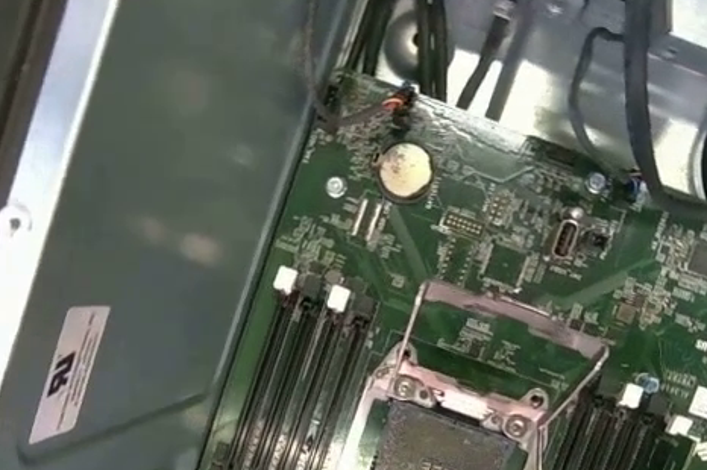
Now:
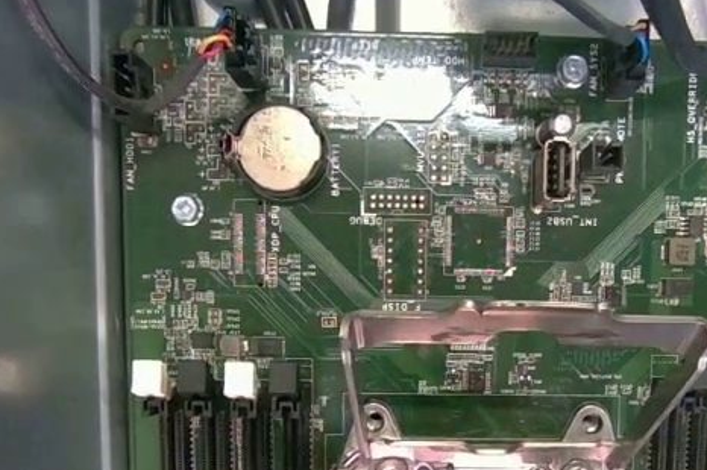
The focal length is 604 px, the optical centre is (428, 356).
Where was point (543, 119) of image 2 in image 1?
[568, 205]
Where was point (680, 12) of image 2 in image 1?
[656, 173]
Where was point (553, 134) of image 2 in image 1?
[569, 216]
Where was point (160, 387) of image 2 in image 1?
[290, 286]
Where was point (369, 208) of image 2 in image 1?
[445, 223]
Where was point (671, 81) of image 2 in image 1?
[653, 208]
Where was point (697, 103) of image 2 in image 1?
[664, 227]
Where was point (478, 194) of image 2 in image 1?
[514, 237]
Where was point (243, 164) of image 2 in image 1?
[380, 172]
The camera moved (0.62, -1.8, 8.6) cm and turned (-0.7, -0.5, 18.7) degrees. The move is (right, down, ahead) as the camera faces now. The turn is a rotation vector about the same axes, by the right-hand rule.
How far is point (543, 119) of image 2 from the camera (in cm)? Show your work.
In image 1: (568, 205)
Lens distortion: small
Without the rotation = (568, 205) rotated by (0.7, 0.5, -18.7) degrees = (517, 159)
Shift in y = 159 − 119 = 40 px
Pixels from centre = 159 − 356 = -197 px
Depth = (focal length × move down − pixels from centre × move ahead) / shift = (604 × (-1.8) − (-197) × 8.6) / 40 = (-1087.2 − (-1694.2)) / 40 = 607 / 40 = 15.2 cm
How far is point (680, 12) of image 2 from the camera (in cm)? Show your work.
In image 1: (656, 173)
Lens distortion: small
Without the rotation = (656, 173) rotated by (0.7, 0.5, -18.7) degrees = (590, 100)
Shift in x = 590 − 680 = -90 px
Pixels from centre = 590 − 428 = 162 px
Depth = (focal length × move right − pixels from centre × move ahead) / shift = (604 × 0.62 − 162 × 8.6) / (-90) = (374.48 − 1393.2) / (-90) = -1018.72 / (-90) = 11.3 cm
